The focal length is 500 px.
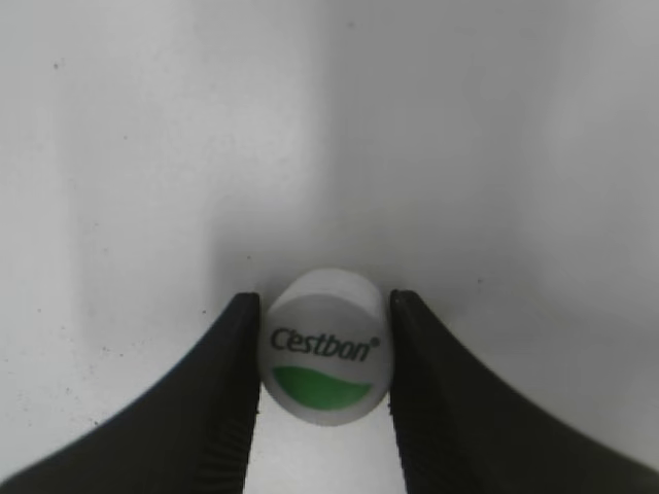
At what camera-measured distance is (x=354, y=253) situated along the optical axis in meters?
0.120

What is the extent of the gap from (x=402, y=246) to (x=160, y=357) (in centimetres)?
6.8

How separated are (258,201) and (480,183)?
51 mm

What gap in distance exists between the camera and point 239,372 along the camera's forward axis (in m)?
0.093

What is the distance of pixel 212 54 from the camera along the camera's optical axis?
0.363 feet

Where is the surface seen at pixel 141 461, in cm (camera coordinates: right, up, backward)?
(-2.3, -2.8, -6.1)

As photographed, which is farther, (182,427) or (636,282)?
(636,282)

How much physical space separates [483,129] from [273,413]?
88 mm

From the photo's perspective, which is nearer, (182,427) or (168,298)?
(182,427)

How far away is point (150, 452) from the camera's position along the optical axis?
63 millimetres

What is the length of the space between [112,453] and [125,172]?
0.072 m

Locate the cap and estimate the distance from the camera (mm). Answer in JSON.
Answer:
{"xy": [324, 344], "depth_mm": 108}

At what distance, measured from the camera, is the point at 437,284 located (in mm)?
120

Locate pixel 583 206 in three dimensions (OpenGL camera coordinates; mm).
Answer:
(56, 5, -114)

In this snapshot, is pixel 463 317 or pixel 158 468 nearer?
pixel 158 468

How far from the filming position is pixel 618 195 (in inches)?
4.43

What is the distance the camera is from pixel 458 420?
0.231ft

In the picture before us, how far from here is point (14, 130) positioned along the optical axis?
118 millimetres
